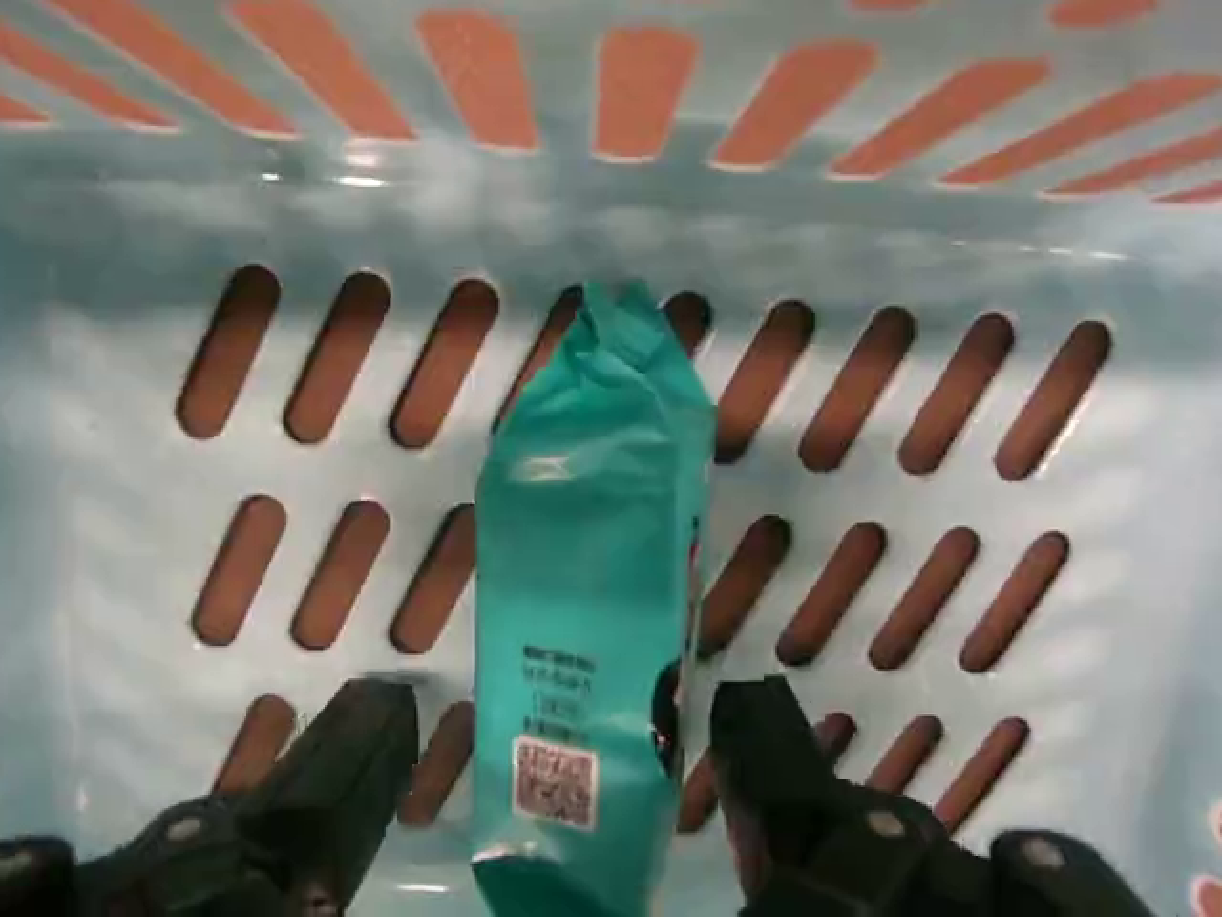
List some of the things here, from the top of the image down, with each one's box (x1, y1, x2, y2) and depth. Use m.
- light blue plastic basket: [0, 0, 1222, 915]; 0.147 m
- teal plastic snack package: [474, 285, 716, 917]; 0.115 m

